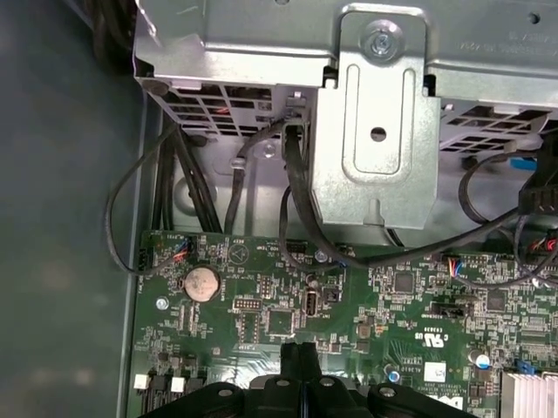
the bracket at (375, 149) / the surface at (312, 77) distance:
4 centimeters
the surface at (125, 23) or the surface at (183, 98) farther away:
the surface at (183, 98)
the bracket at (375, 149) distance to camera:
13 centimeters
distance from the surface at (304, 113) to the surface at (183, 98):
6 centimeters
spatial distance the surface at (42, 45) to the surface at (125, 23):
3 centimeters
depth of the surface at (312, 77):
14 centimeters
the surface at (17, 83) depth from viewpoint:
11 centimeters
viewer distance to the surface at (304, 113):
16 centimeters
